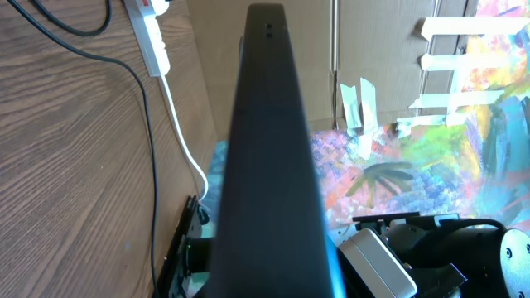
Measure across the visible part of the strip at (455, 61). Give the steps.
Actual size ≈ 31.6 cm
Endpoints: (421, 62), (509, 61)
Size in pixels = √((509 − 421)² + (62 − 61)²) = 88 px
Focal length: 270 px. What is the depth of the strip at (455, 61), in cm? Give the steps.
Distance from the camera = focal length × actual size ÷ size in pixels = 270 × 31.6 ÷ 88 = 97.0 cm
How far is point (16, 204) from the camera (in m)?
0.225
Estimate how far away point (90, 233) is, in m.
0.305
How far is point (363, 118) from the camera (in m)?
1.007
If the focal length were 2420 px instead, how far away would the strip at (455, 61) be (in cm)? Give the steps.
Distance from the camera = focal length × actual size ÷ size in pixels = 2420 × 31.6 ÷ 88 = 869.0 cm
